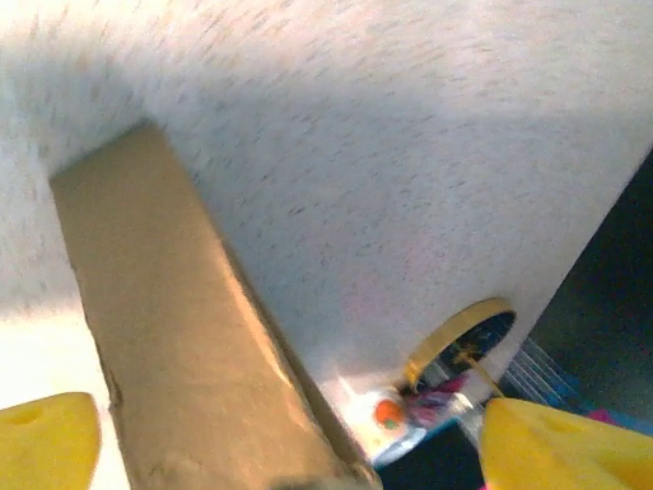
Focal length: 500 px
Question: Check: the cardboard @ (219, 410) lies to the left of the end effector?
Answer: Yes

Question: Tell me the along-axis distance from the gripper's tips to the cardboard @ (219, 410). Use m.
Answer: Around 0.032 m

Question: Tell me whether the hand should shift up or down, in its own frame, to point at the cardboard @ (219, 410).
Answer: Down

